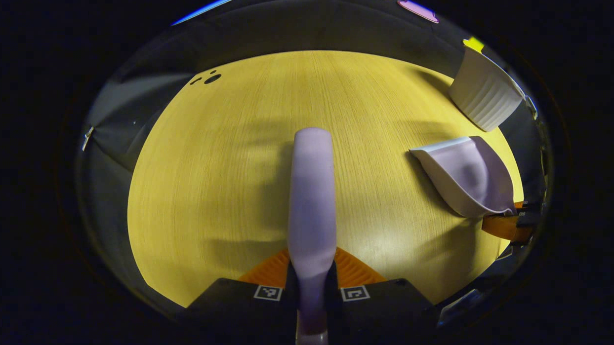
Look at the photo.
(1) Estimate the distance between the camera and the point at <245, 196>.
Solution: The point at <245, 196> sits 17.2 centimetres from the camera.
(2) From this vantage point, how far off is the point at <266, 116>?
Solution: The point at <266, 116> appears at a camera distance of 22.0 centimetres.
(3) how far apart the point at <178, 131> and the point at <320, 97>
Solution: The straight-line distance between the point at <178, 131> and the point at <320, 97> is 29.0 centimetres.
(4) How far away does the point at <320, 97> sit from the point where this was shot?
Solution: From the viewpoint of this photo, the point at <320, 97> is 23.1 centimetres away.
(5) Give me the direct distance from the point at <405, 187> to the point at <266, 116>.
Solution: The distance of the point at <405, 187> from the point at <266, 116> is about 22.1 centimetres.
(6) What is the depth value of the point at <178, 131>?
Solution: In this image, the depth of the point at <178, 131> is roughly 23.5 centimetres.
